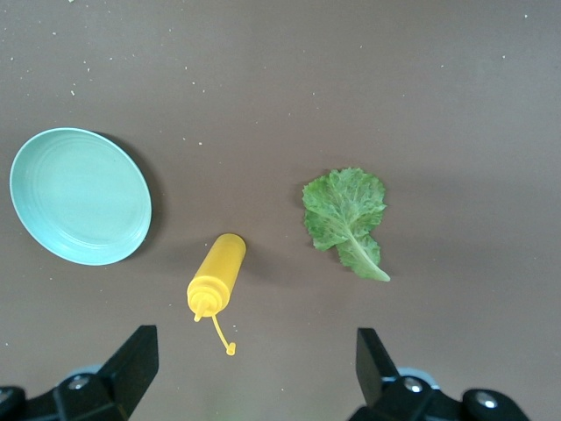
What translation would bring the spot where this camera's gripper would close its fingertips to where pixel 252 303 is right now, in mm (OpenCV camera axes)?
(-36, 85, 372)

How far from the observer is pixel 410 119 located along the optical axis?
0.44 meters

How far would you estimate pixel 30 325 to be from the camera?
57.2 centimetres

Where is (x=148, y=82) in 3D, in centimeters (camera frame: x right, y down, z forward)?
(-17.4, -16.7, 43.7)

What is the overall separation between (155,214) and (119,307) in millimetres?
181

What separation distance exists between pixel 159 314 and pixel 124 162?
0.826 feet

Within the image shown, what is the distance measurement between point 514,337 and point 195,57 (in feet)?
2.05

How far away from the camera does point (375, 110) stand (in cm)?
43.4

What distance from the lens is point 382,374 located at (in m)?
0.11

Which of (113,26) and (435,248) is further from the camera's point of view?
(435,248)

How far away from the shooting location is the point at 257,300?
0.53 m

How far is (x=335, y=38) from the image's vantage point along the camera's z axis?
0.41m

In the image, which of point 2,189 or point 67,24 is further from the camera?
point 2,189

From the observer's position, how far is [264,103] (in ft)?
1.44

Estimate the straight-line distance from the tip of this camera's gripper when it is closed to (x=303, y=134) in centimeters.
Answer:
33.0

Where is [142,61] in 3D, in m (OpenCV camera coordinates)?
(-0.179, -0.191, 0.429)

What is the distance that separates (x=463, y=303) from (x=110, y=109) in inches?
22.88

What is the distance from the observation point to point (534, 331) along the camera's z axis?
1.724ft

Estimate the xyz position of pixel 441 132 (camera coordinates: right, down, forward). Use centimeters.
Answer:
(20.6, -10.3, 43.9)

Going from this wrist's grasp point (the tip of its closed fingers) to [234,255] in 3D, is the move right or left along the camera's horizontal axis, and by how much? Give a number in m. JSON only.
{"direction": "left", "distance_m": 0.052}

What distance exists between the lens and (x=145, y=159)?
1.541 feet

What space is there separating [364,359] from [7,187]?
57.4 cm

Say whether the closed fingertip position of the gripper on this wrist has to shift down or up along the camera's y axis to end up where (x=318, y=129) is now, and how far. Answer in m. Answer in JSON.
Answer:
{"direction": "up", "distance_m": 0.168}

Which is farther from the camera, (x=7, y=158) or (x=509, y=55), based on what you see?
(x=7, y=158)

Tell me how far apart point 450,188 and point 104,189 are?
1.591 feet
